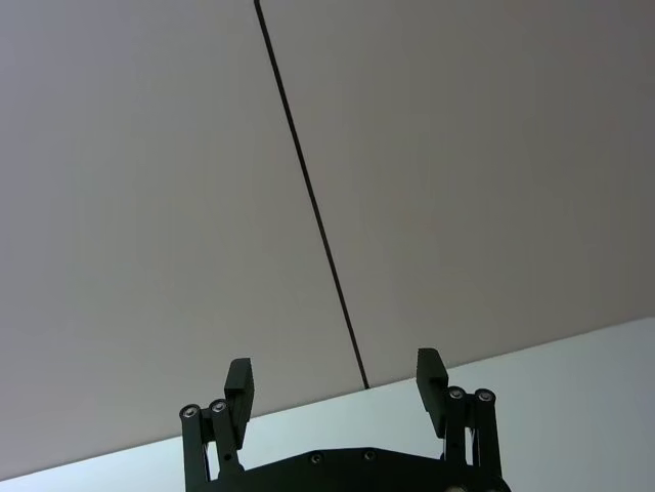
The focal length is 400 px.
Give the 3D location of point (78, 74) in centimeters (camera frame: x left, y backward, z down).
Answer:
(18.3, -29.7, -12.8)

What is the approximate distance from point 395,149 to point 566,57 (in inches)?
5.65

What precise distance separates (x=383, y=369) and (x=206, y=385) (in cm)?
18.3

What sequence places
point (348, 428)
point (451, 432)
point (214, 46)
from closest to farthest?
1. point (451, 432)
2. point (214, 46)
3. point (348, 428)

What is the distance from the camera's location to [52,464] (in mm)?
448

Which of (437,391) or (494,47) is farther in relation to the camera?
(494,47)

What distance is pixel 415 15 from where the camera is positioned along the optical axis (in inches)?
11.35

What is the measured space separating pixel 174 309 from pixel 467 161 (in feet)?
0.959

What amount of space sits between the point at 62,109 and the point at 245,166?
0.470 ft

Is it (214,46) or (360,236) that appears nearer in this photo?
(214,46)

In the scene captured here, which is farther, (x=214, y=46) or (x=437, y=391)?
(x=214, y=46)

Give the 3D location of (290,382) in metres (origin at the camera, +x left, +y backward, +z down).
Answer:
(0.036, -0.416, 0.141)

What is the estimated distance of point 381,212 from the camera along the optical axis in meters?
0.347

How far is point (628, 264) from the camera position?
0.377 m

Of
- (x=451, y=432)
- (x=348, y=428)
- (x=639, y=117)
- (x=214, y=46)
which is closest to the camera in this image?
(x=451, y=432)

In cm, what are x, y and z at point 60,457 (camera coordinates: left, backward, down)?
(29.4, -44.5, 23.5)

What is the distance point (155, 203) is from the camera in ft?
1.104

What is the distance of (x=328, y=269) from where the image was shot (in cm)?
36.7

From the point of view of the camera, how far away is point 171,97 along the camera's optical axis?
1.000 ft

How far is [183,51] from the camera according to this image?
0.293m

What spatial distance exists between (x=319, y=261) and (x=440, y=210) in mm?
115

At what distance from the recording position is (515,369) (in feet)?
1.304

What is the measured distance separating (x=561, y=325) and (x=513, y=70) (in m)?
0.253
